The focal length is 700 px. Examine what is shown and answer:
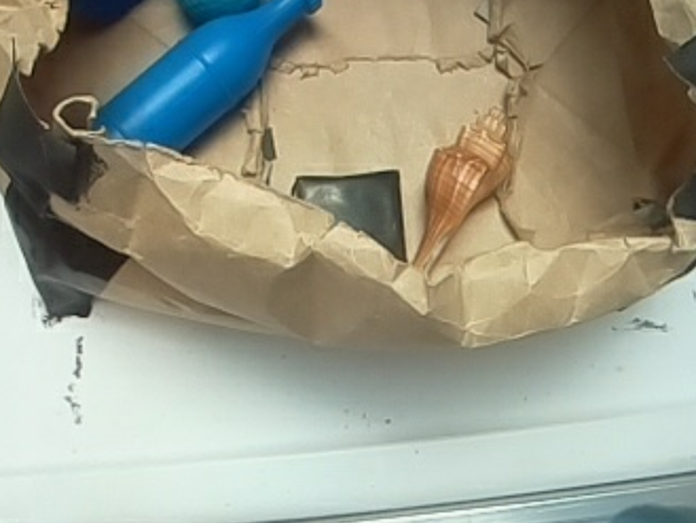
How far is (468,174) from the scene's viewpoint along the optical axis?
11.07 inches

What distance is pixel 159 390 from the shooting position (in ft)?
0.949

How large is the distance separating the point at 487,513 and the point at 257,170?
6.86 inches

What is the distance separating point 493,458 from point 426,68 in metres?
0.171

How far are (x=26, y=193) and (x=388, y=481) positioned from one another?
0.180 metres

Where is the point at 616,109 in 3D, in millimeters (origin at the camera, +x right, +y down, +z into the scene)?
(116, -66, 312)

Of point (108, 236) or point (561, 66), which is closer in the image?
point (108, 236)

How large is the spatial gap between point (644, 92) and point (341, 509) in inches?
8.62

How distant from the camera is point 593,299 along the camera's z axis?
0.637ft

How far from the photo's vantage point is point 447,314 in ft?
0.617

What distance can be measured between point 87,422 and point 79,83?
0.146 metres

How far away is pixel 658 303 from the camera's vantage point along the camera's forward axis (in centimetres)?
30.3

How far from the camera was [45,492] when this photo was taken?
0.281 metres

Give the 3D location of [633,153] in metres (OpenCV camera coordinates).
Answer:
(0.122, -0.046, 0.307)

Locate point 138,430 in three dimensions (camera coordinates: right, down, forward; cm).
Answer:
(-8.8, 7.1, 28.6)

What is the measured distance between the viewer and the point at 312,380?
0.292 m

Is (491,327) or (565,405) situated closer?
(491,327)

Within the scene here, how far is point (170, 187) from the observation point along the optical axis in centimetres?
18.2

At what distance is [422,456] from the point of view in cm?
28.9

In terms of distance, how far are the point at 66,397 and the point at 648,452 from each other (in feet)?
0.815

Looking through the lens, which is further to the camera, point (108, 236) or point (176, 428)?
point (176, 428)
